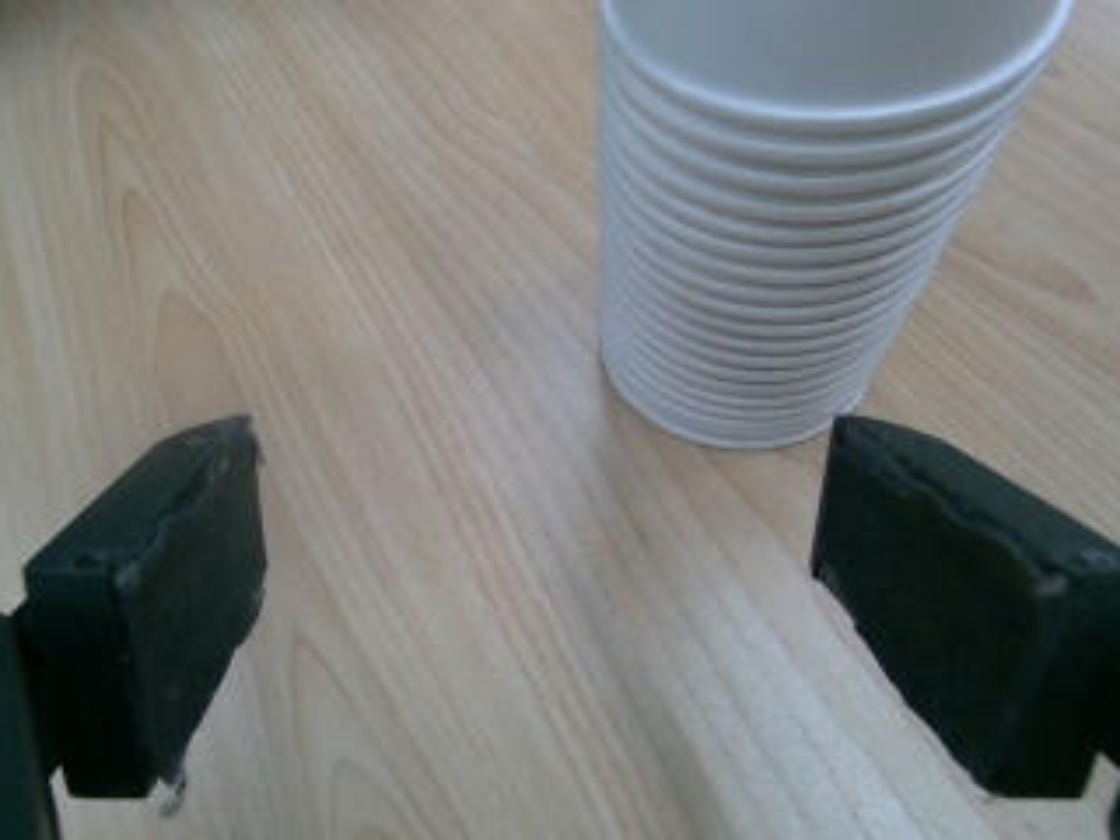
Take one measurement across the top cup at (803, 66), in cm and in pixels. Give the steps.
Real span ≈ 5.8 cm
Opposite edges: (638, 66), (1037, 66)
Span in pixels = 1037 − 638 = 399 px
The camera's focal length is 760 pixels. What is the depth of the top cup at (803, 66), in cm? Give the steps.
Depth = focal length × real span / span in pixels = 760 × 5.8 / 399 = 11.0 cm
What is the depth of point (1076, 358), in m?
0.191
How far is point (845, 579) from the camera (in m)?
0.090
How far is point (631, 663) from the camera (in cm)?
17.0
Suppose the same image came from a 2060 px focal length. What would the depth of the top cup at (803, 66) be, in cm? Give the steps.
Depth = focal length × real span / span in pixels = 2060 × 5.8 / 399 = 29.9 cm
